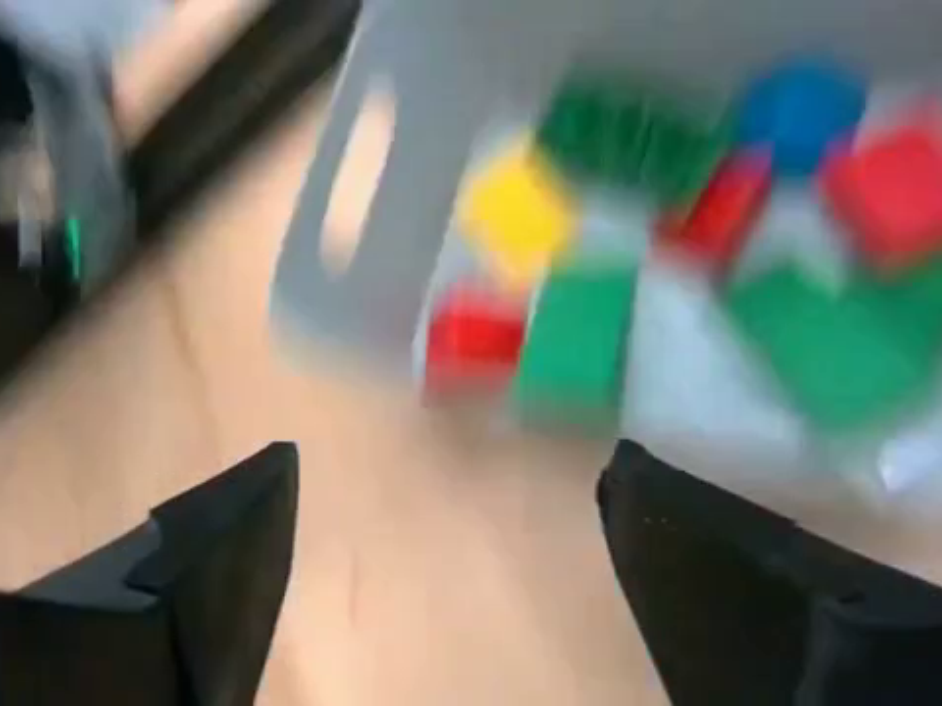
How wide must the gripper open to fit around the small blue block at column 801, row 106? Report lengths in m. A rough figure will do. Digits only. 0.03
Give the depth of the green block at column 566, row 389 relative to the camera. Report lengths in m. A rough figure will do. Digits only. 0.20
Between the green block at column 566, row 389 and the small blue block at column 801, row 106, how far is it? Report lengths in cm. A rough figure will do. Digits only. 12
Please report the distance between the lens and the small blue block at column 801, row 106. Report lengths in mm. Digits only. 197
